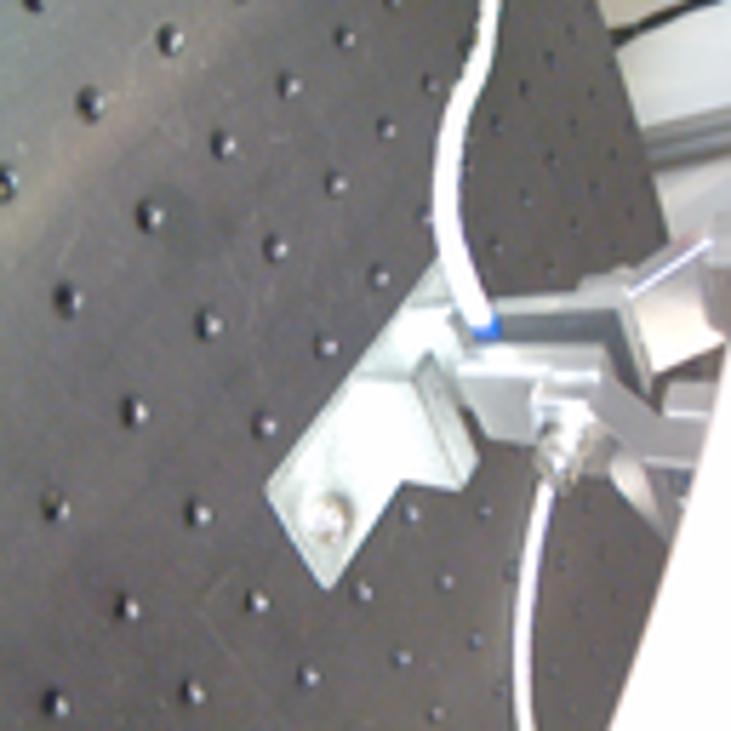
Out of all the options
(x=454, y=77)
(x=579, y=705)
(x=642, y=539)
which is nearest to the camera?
(x=454, y=77)

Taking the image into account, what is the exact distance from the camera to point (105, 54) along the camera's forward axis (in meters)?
0.13

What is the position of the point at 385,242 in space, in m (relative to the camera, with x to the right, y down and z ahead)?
(0.007, -0.029, 0.180)

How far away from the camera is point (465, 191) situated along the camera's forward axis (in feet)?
0.66

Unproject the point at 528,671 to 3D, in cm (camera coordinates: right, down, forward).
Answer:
(6.2, 8.5, 21.3)

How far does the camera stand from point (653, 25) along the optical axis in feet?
2.77

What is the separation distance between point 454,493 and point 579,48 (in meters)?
0.16

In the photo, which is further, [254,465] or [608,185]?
[608,185]

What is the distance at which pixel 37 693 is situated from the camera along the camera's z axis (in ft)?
0.39

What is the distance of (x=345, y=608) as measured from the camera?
6.74 inches

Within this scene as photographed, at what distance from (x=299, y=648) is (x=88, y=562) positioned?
6.2cm

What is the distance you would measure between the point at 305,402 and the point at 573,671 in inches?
6.46

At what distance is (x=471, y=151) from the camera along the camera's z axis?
20.4cm

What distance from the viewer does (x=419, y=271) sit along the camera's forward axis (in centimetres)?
18.9

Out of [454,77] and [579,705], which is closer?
[454,77]

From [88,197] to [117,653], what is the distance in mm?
81

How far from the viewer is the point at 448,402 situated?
0.16 meters
